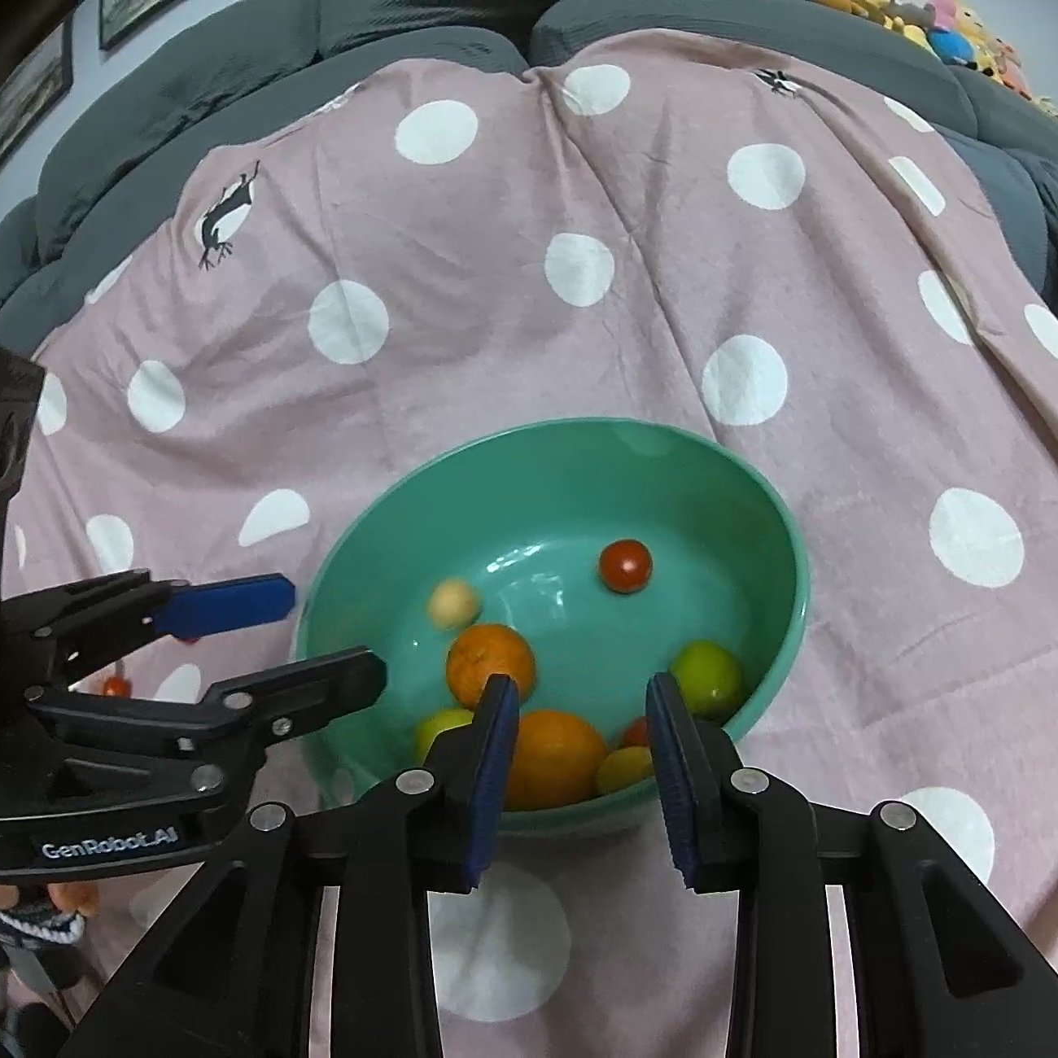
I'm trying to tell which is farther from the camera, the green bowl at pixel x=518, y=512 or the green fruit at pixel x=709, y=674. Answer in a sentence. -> Looking at the green bowl at pixel x=518, y=512 and the green fruit at pixel x=709, y=674, the one further back is the green bowl.
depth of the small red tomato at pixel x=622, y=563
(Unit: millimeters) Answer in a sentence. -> In camera coordinates, the small red tomato at pixel x=622, y=563 has a depth of 257 mm.
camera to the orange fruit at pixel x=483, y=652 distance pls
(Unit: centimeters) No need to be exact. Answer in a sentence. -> The orange fruit at pixel x=483, y=652 is at a depth of 21 cm.
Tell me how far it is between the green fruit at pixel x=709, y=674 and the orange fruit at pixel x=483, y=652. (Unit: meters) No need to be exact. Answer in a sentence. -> The segment joining the green fruit at pixel x=709, y=674 and the orange fruit at pixel x=483, y=652 has a length of 0.10 m.
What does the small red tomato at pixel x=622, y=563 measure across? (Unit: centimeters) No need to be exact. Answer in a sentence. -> The estimated width of the small red tomato at pixel x=622, y=563 is 3 cm.
